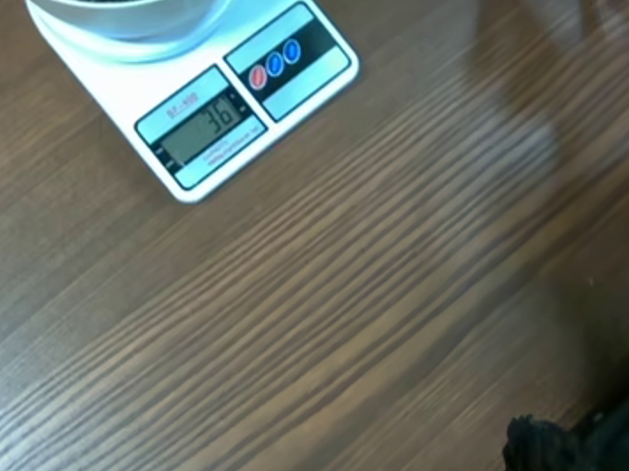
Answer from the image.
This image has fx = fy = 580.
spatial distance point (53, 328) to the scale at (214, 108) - 17.1 centimetres.
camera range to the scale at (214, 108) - 35.9 centimetres.
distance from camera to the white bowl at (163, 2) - 28.3 centimetres.
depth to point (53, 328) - 34.1 centimetres.
